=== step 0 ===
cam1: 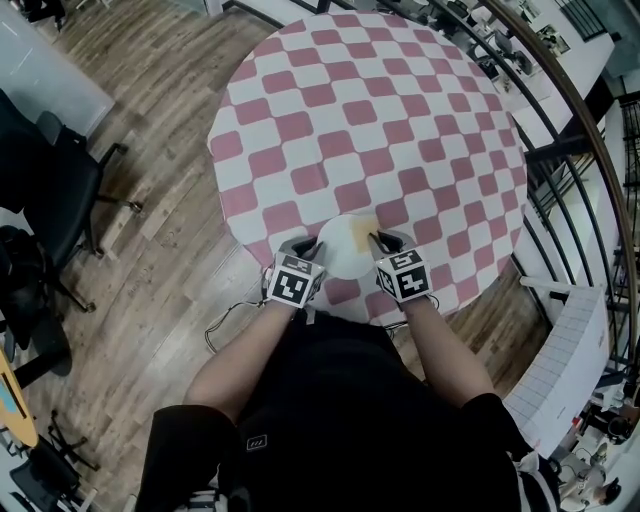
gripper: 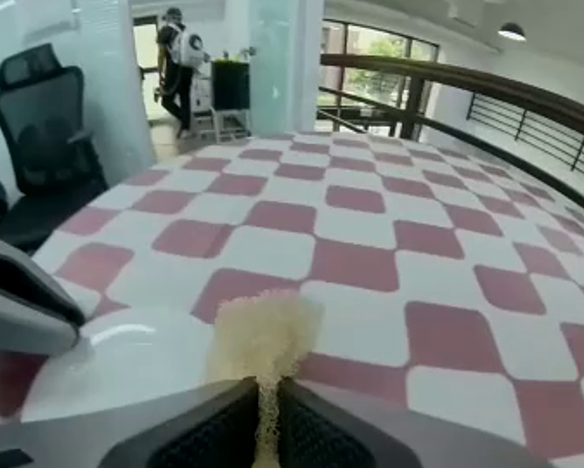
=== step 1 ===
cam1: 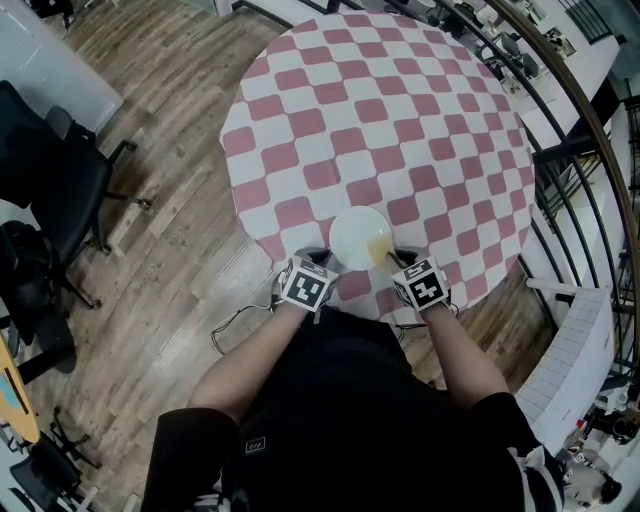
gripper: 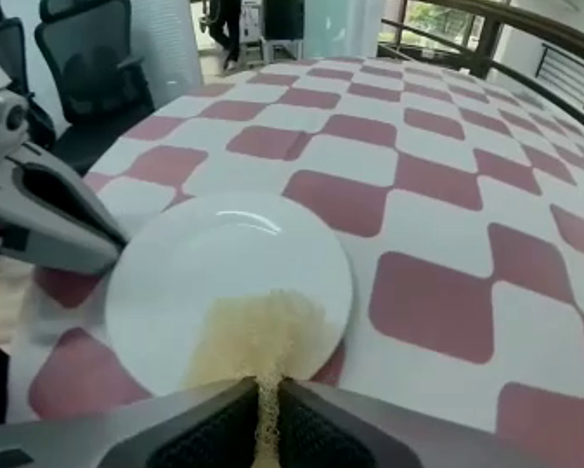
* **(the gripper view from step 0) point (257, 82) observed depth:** 2078 millimetres.
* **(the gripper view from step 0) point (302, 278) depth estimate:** 238 millimetres.
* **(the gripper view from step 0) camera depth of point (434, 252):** 280 millimetres.
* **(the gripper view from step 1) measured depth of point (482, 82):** 515 millimetres.
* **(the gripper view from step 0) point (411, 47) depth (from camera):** 4657 millimetres.
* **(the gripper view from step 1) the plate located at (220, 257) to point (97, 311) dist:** 95 millimetres.
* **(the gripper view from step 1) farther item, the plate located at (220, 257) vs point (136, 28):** Point (136, 28).
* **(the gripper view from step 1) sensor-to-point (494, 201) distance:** 220 millimetres.
